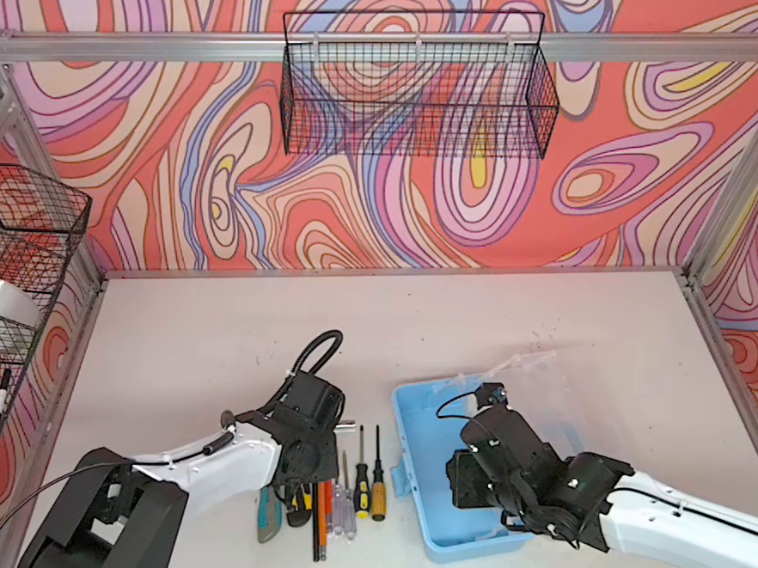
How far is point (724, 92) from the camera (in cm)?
100.6
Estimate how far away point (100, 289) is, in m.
1.240
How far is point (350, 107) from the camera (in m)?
1.025
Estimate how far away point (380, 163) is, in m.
1.110
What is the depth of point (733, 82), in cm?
99.3
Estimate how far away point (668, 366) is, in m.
1.113
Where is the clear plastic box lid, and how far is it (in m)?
(550, 390), 0.958 m
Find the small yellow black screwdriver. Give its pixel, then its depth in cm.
(362, 470), 95.7 cm
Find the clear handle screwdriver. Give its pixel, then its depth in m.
(345, 501), 0.925 m
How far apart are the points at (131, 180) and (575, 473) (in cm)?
90.2
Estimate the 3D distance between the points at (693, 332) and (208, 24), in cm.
97.7
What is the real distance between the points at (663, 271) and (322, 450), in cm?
83.1
